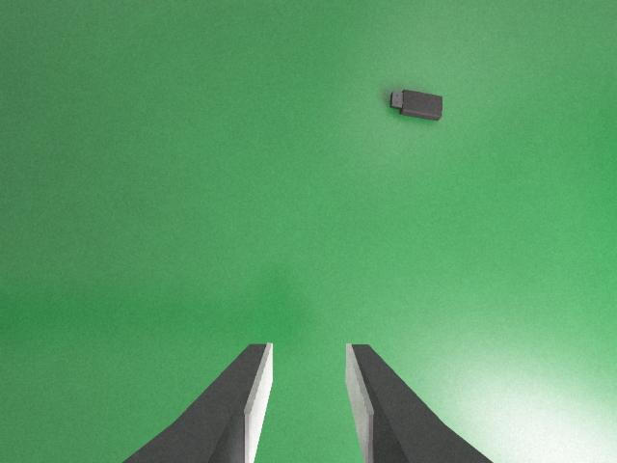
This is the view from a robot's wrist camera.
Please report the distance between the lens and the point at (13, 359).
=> 0.166 meters
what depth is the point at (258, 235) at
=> 0.196 meters
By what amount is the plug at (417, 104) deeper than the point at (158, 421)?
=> 0.053 meters
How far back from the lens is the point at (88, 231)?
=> 0.184 meters
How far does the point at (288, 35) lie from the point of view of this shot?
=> 0.228 meters
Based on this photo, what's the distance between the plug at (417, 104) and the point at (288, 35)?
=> 0.123 meters
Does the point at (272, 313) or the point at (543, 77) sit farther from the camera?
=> The point at (543, 77)
